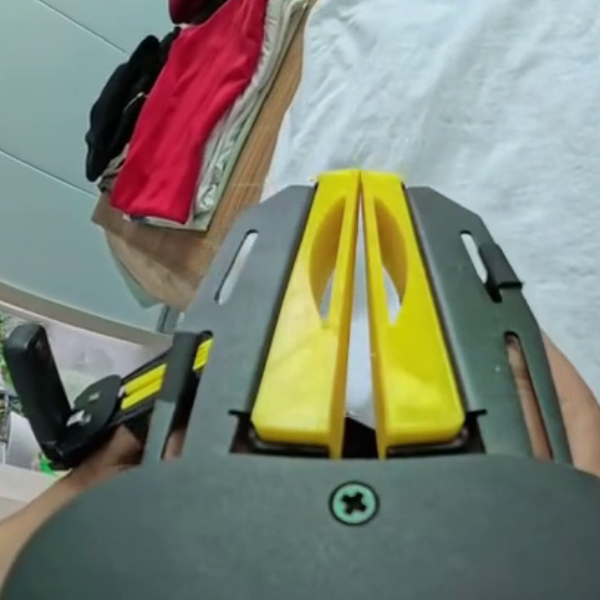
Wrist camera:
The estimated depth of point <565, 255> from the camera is 7.2 inches.
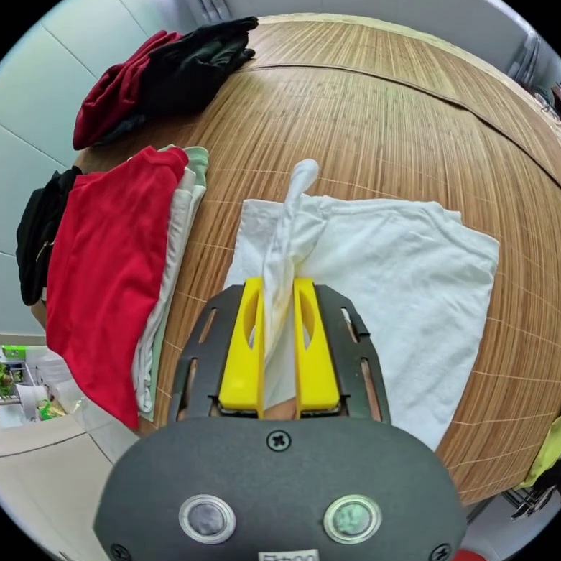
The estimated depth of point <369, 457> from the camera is 1.5 inches.
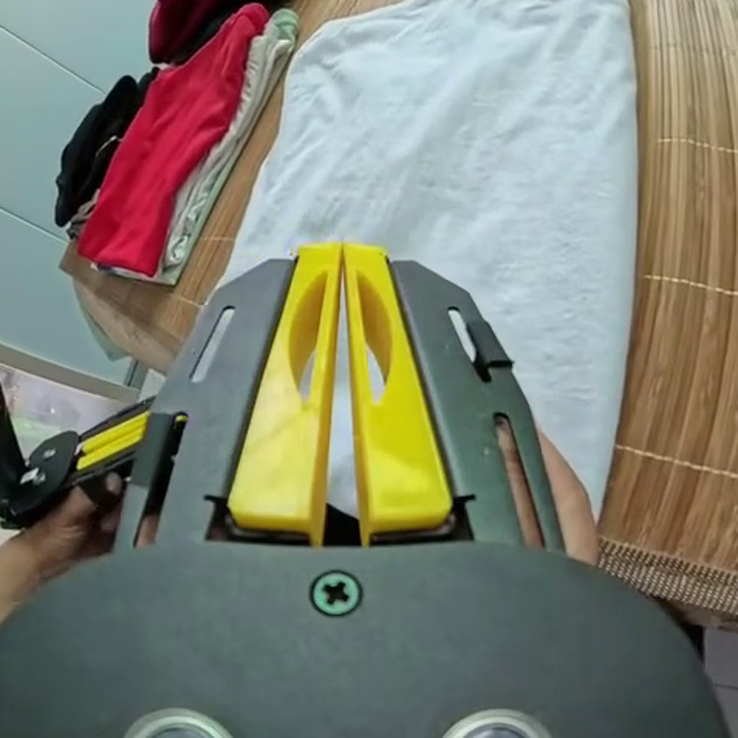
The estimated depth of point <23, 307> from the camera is 60.8 inches.
